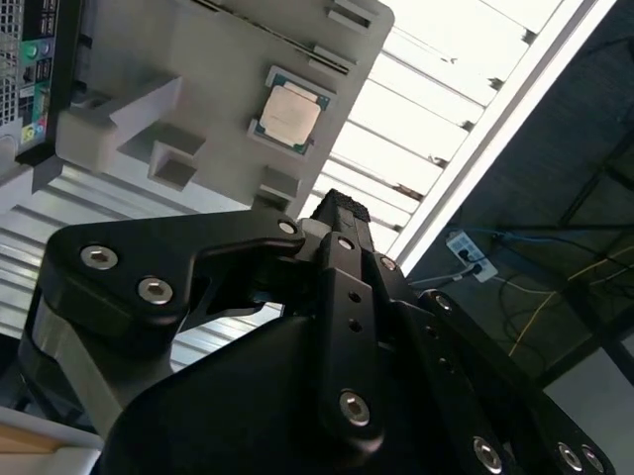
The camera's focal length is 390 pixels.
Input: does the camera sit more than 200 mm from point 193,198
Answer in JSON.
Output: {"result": true}
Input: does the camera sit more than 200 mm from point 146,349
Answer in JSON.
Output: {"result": false}
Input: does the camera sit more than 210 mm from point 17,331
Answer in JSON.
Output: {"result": true}
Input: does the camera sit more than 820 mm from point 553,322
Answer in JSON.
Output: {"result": true}
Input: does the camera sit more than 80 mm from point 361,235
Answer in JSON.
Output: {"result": true}
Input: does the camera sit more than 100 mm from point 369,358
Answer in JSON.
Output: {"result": false}
